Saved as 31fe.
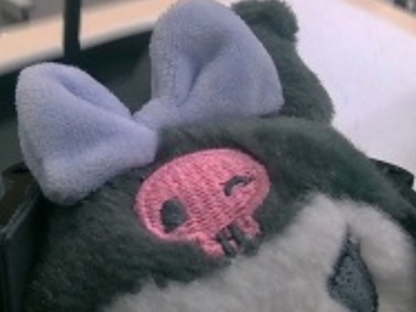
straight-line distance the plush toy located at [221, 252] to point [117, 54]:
34 cm
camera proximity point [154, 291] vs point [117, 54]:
Point [154, 291]
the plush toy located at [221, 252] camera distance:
8 cm
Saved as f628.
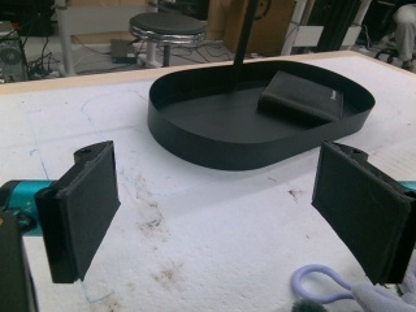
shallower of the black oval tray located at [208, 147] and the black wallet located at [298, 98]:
The black oval tray
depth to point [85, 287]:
15 cm
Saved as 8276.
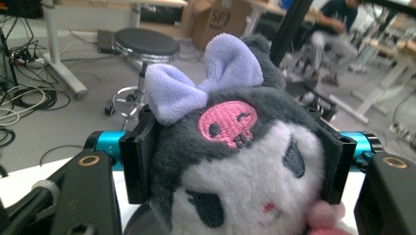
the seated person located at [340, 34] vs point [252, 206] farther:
The seated person located at [340, 34]
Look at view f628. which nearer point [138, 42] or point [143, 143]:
Point [143, 143]
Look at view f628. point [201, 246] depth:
18 cm
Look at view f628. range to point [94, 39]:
217 cm
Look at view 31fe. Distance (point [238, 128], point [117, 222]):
3 cm
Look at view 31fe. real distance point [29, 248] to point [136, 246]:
2 cm
